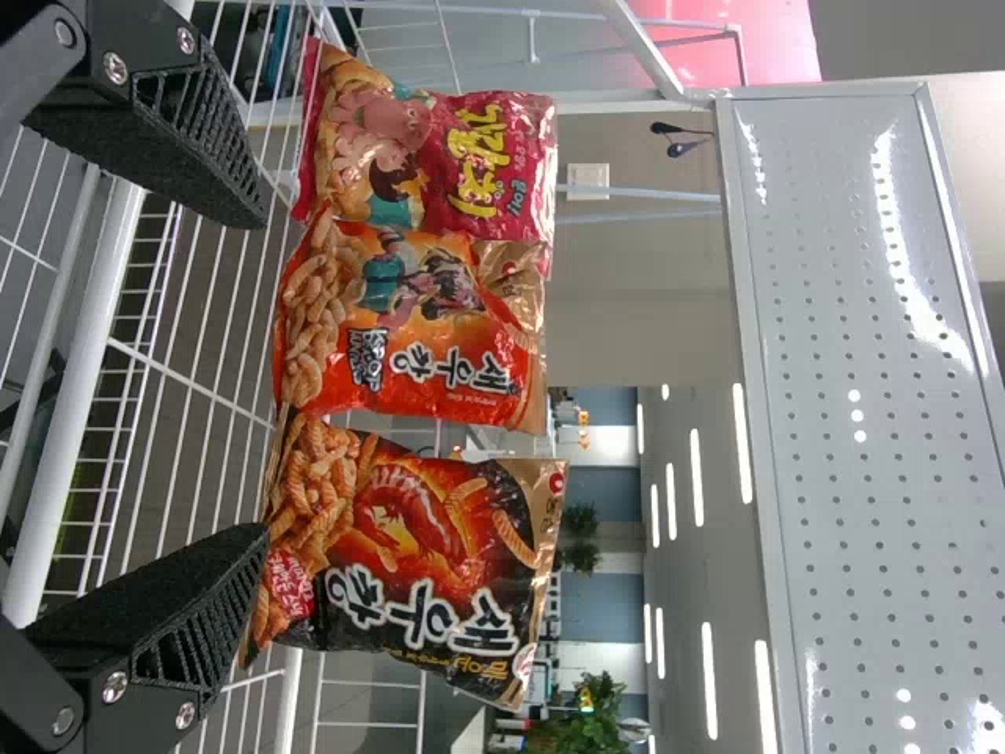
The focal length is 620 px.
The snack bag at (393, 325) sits 446 millimetres from the camera.
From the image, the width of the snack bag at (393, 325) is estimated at 191 millimetres.
